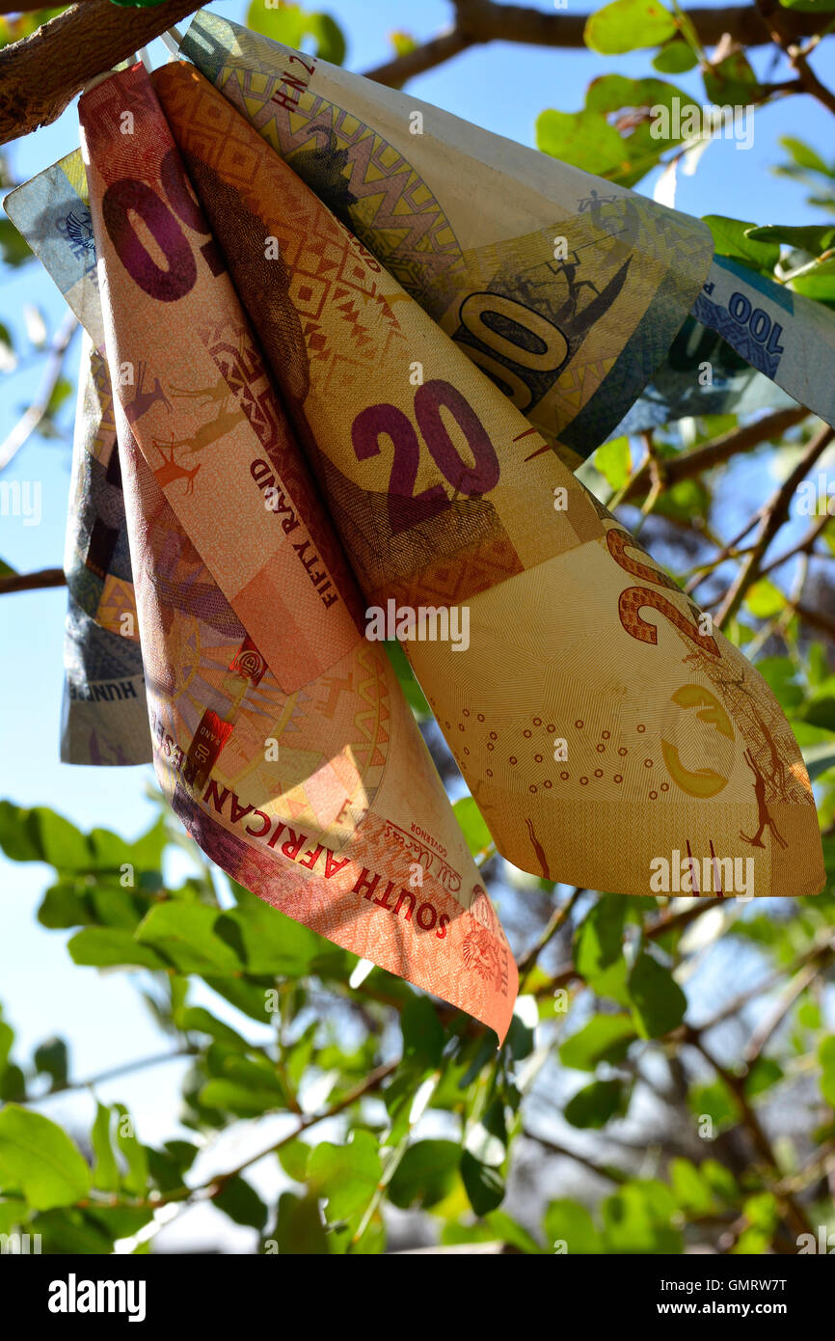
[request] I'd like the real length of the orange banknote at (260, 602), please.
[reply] Approximately 12.7 centimeters.
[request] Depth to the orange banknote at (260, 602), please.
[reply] The depth is 17.1 centimeters.
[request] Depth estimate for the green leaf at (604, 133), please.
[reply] Close to 24.7 centimeters.
